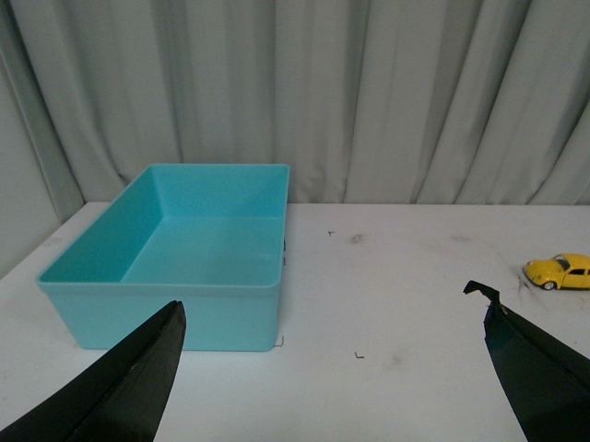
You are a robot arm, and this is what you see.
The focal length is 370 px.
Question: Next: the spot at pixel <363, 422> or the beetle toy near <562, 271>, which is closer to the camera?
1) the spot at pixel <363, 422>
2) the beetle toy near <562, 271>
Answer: 1

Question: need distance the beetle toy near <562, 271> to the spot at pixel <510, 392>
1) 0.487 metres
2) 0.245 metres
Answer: 1

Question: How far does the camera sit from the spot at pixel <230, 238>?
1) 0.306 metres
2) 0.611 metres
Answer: 2

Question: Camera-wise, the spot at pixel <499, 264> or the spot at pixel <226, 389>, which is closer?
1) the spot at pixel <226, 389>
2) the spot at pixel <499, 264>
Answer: 1

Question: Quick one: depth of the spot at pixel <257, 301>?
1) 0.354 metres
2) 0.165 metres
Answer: 1

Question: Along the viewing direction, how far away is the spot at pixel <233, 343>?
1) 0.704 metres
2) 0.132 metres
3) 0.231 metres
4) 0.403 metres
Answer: 4

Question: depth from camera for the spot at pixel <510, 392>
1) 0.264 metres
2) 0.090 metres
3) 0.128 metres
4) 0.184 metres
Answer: 2

